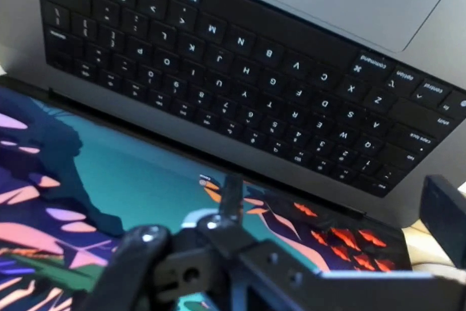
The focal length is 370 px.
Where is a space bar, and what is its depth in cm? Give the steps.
Pixel: (267, 21)
Edges: (274, 40), (284, 14)
Span in the image = sqrt((284 - 274)^2 + (40 - 14)^2) = 28 px
Actual span: about 1.6 cm
Distance from the camera = focal length * actual span / span in the image = 370 * 1.6 / 28 = 21.1 cm
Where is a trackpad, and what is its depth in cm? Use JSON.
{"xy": [377, 1], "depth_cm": 19.9}
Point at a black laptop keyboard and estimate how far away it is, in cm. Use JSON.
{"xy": [155, 33], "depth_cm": 23.9}
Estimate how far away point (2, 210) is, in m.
0.207
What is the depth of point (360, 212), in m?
0.323
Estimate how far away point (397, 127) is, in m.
0.252
